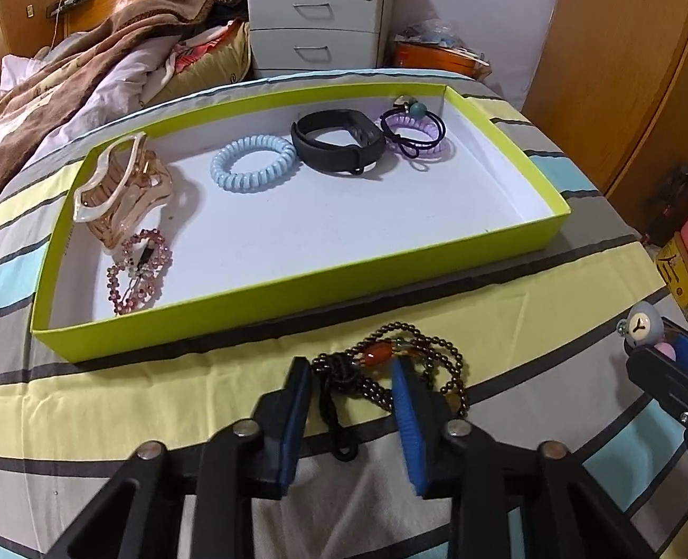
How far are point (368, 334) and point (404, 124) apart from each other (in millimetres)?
172

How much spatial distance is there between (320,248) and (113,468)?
0.145m

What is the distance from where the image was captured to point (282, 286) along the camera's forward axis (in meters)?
0.115

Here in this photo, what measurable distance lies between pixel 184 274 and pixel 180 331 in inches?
1.46

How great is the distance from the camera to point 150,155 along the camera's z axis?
165mm

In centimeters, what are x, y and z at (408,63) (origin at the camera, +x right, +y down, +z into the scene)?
(21.8, -74.8, 92.6)

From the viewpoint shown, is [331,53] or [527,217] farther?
[331,53]

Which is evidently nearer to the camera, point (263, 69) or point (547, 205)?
point (547, 205)

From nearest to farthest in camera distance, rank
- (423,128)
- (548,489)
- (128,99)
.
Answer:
(548,489) < (423,128) < (128,99)

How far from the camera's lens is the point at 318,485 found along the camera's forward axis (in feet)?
0.337

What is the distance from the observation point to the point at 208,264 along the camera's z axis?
5.94 inches

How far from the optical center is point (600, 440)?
0.353ft

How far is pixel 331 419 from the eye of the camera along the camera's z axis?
4.52 inches

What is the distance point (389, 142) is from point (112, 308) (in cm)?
19.7

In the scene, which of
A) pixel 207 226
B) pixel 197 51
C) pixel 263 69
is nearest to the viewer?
pixel 207 226

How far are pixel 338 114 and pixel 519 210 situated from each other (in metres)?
0.141

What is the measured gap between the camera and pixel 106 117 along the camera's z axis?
410mm

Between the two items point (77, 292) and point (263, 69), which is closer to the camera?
point (77, 292)

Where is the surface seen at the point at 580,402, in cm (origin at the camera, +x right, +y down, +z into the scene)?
(11.6, 6.0, 12.0)

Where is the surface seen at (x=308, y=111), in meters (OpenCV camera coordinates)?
(-0.026, -0.121, 0.210)

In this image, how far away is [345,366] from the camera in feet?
0.391

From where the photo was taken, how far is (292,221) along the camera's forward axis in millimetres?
168

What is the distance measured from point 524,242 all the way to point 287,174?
0.141 metres
